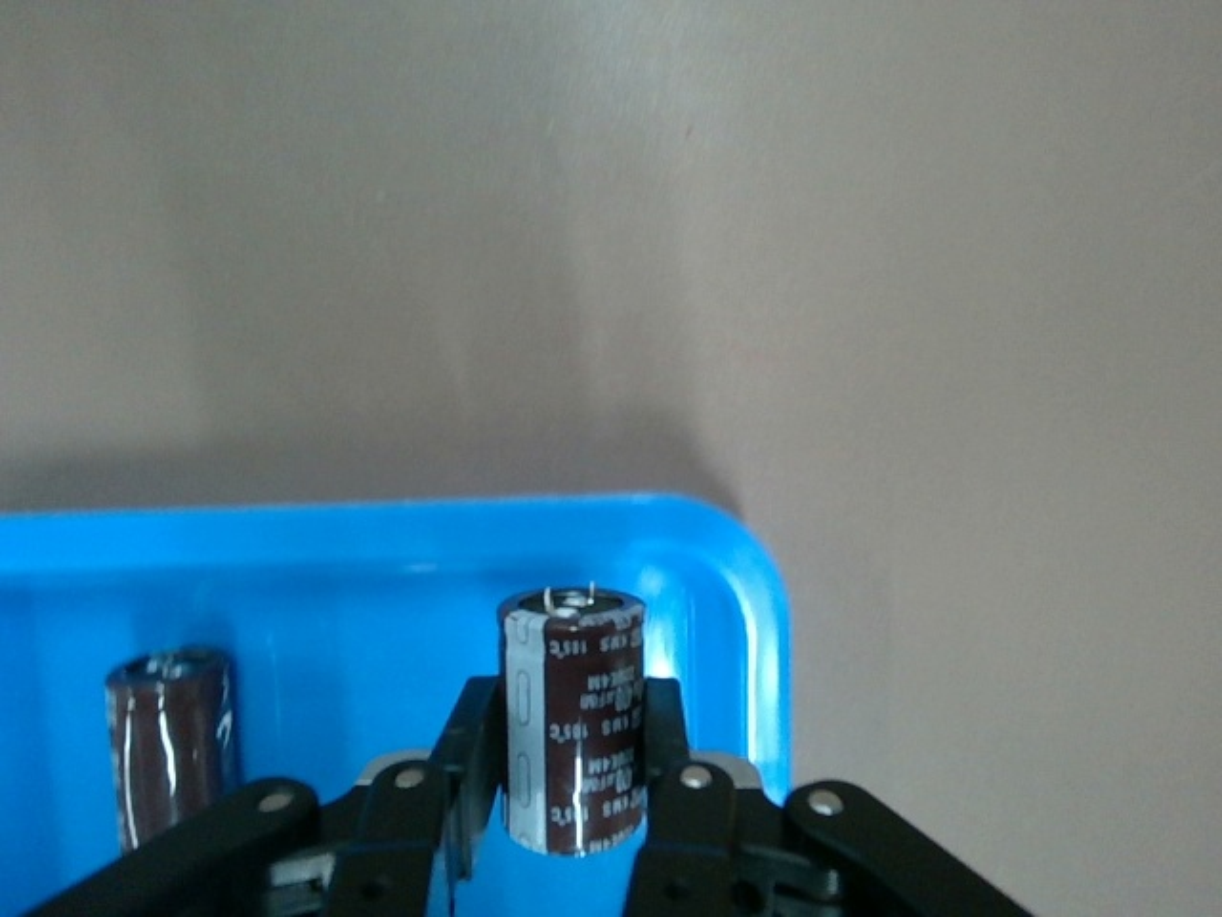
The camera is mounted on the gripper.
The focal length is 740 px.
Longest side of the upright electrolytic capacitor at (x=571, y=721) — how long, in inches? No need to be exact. close to 2 inches
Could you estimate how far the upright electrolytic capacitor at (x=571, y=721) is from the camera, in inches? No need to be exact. 5 inches.
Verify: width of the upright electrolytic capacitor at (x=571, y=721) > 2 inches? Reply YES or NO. NO
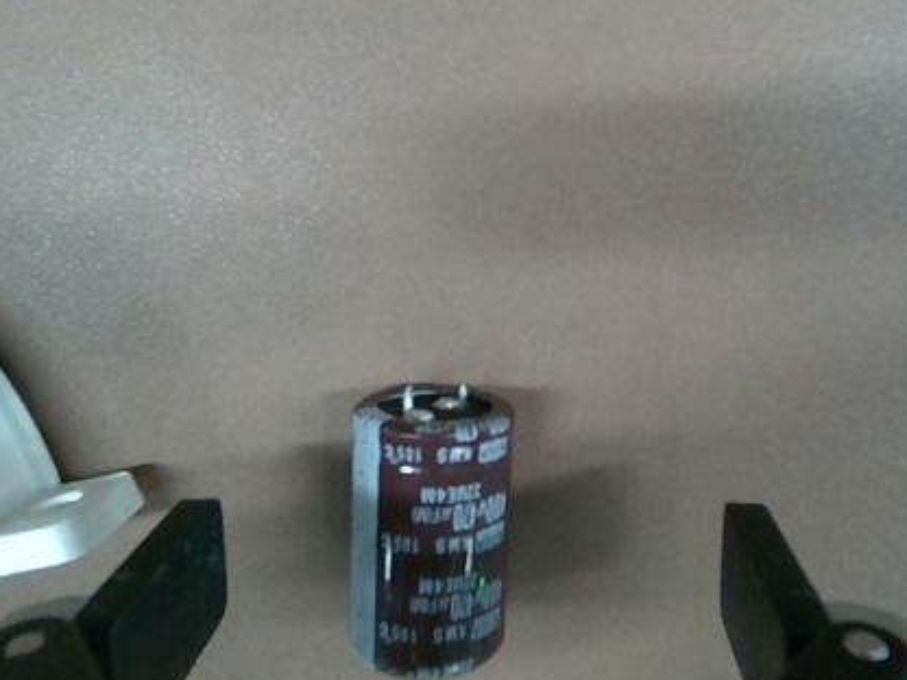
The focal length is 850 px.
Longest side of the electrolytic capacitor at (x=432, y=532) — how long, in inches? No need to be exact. close to 2 inches
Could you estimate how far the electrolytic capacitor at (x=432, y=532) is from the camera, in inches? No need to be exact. 6 inches.
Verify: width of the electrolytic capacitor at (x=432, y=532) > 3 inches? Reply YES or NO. NO
